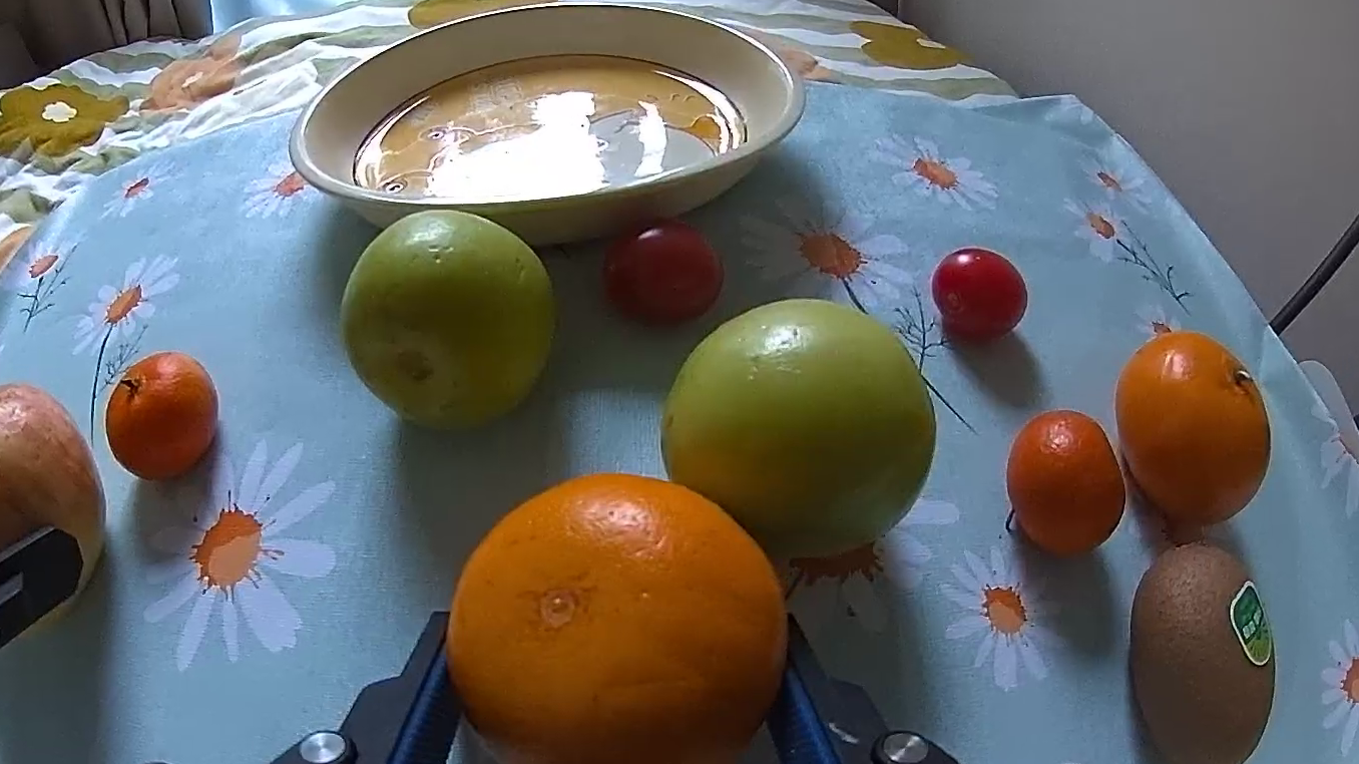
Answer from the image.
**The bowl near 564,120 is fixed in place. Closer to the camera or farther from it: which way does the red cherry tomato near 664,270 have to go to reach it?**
Farther.

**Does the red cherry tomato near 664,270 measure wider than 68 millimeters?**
No.

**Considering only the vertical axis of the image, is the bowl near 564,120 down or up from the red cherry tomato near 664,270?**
Up.

